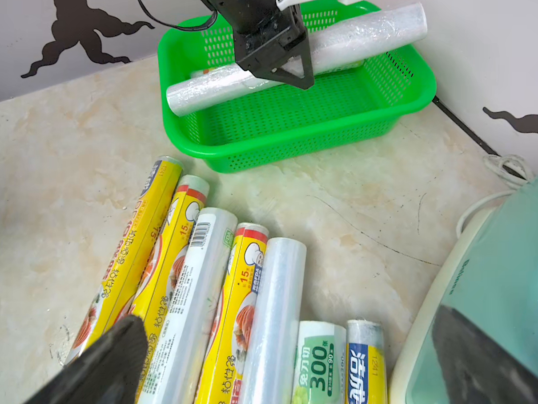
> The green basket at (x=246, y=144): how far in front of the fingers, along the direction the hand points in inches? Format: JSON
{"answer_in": 10.6}
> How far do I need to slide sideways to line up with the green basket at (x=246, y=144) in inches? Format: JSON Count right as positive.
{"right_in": -2.1}
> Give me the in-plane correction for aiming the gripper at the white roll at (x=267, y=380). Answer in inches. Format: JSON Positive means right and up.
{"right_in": -0.8, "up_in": -8.0}
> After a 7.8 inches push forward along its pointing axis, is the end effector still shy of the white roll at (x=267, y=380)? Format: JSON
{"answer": false}
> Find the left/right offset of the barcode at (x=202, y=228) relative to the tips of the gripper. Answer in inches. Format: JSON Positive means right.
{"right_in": -4.0}
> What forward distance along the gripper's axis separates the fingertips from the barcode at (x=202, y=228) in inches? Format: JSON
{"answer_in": 8.3}
